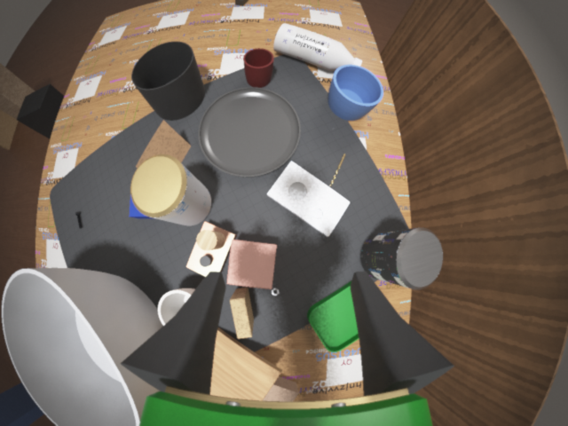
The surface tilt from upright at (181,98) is 1°.
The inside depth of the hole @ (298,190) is 7 millimetres.
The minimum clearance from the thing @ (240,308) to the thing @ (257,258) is 12 millimetres.
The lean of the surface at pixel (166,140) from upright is 18°.
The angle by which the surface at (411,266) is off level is 0°.
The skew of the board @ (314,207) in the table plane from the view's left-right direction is 34°.
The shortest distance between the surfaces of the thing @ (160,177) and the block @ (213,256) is 7 millimetres.
